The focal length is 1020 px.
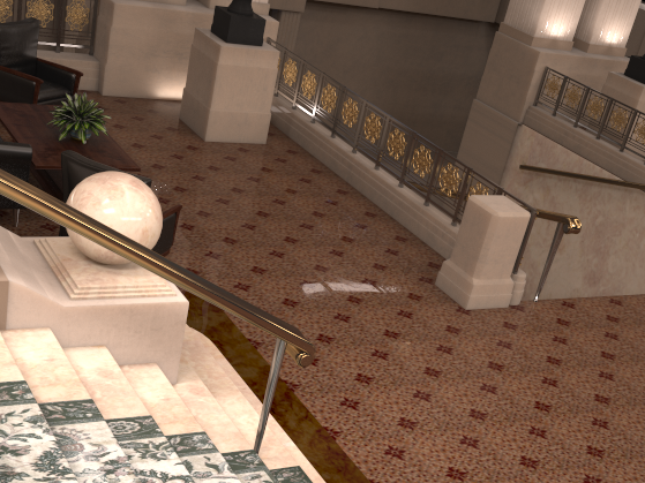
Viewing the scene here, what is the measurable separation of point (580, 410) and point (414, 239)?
9.27 ft

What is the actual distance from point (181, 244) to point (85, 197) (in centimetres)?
288

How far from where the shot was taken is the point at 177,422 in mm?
4913

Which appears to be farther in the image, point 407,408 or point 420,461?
point 407,408

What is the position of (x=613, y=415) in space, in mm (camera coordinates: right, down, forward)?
(2015, 1201, 6947)

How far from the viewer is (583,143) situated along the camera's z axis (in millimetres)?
13415

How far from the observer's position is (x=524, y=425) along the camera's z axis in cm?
654

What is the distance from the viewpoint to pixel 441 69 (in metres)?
22.6

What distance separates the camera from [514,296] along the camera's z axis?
27.4ft

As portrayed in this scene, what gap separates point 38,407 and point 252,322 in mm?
1103

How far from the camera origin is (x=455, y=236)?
29.3ft

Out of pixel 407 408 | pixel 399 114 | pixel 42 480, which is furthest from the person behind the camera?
pixel 399 114

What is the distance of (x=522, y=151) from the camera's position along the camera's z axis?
14.3 m

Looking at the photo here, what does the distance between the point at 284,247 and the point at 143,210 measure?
329cm

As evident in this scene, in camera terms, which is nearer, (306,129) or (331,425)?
(331,425)

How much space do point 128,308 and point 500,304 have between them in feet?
12.8

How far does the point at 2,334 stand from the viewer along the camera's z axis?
4847 millimetres

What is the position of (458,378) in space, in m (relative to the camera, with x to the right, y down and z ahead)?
(0.94, 0.94, 6.96)

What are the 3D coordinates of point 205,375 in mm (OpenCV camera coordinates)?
(-692, 792, 5986)

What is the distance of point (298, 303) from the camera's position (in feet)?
24.7

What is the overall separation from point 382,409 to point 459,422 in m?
0.51

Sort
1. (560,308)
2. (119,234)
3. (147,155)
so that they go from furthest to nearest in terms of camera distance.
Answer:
(147,155) > (560,308) > (119,234)

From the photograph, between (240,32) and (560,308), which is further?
(240,32)
